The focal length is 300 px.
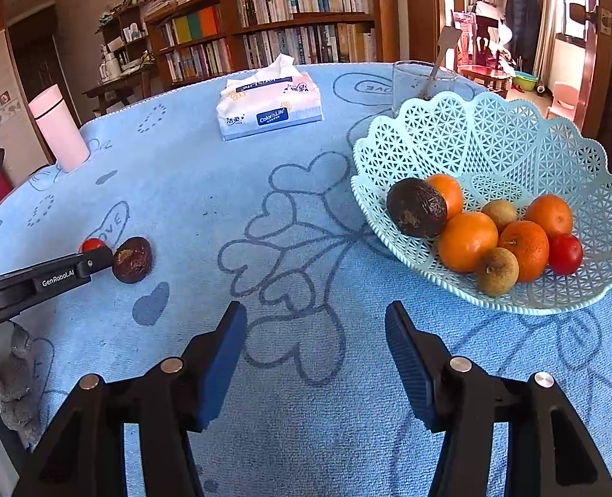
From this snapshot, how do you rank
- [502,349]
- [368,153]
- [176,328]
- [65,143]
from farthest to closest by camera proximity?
[65,143] → [368,153] → [176,328] → [502,349]

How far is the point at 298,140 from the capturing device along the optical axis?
1.016 ft

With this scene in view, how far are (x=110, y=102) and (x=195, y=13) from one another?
168.6cm

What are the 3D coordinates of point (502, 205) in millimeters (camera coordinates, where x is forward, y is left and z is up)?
(168, -133, 28)

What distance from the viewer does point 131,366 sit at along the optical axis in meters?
0.160

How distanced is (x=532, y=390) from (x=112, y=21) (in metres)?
3.146

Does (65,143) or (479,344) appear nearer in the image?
(479,344)

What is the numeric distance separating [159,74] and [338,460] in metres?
2.312

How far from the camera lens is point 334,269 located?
0.191 m

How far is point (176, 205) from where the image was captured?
266 mm

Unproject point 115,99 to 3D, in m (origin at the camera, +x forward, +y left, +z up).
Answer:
(2.330, 1.992, 1.512)

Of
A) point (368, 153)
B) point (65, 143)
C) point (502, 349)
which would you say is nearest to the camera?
point (502, 349)

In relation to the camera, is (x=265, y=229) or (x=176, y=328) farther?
(x=265, y=229)

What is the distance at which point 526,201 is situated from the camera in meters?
0.194

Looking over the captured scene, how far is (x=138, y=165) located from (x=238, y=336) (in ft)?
1.089

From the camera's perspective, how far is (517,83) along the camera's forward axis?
2.676m

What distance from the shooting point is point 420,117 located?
0.759 ft

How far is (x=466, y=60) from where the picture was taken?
81.20 inches

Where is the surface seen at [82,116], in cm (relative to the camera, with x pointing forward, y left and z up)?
(338.3, 357.4, 202.6)

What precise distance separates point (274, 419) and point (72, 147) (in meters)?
0.539

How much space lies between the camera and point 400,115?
0.226 metres

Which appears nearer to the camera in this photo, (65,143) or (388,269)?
(388,269)

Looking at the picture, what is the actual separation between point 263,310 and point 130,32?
2.710 metres
